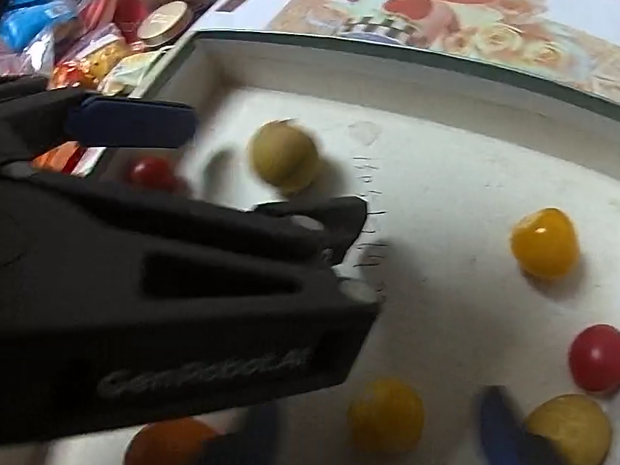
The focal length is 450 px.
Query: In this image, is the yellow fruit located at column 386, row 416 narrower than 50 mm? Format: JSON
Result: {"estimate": true}
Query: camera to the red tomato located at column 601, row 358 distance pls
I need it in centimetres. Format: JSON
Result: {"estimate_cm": 11.5}
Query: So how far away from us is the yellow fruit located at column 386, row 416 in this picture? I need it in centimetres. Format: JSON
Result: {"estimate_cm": 12.2}
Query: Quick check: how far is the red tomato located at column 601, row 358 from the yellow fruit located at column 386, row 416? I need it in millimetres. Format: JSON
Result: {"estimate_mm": 64}
